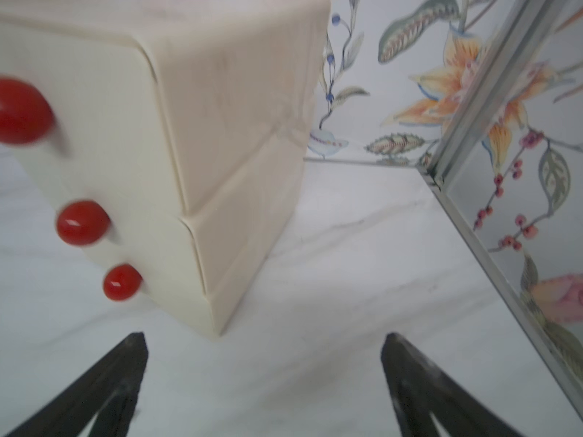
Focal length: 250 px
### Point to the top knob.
[10, 110]

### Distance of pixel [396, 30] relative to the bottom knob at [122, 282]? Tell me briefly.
Measured point to point, the bottom knob at [122, 282] and pixel [396, 30] are 0.467m apart.

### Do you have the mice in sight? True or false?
false

